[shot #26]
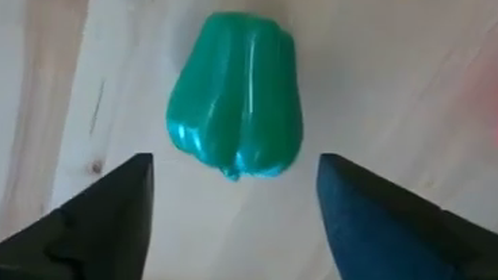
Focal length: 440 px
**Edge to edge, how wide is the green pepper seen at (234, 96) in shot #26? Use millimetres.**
44

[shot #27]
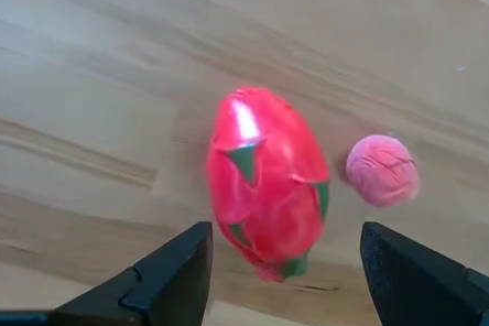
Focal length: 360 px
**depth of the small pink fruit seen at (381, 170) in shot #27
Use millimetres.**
147

